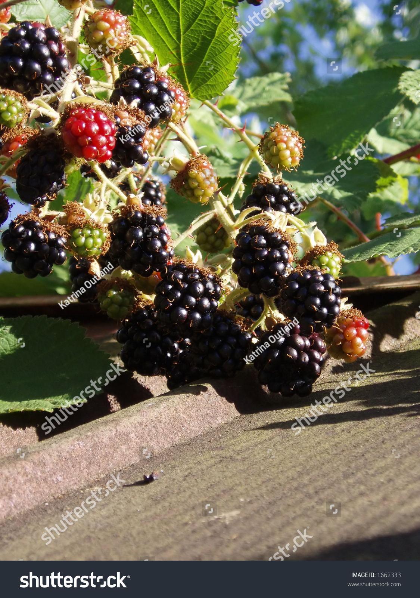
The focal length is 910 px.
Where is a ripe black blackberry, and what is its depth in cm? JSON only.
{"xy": [289, 360], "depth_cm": 26.4}
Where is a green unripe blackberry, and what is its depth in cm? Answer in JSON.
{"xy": [116, 298], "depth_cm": 28.2}
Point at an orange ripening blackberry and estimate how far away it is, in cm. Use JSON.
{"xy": [348, 336], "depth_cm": 27.0}
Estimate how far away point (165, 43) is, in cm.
31.2
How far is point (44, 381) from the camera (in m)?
0.289
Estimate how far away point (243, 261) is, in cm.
26.2
